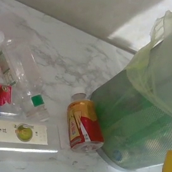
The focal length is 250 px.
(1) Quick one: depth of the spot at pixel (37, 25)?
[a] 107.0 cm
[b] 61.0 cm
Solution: b
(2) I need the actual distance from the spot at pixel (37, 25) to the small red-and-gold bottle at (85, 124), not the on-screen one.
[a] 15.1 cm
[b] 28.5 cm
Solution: b
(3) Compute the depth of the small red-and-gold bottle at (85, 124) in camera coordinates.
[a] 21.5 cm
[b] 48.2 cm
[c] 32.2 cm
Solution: b
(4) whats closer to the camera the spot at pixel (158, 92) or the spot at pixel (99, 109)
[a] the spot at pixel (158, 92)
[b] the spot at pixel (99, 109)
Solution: a
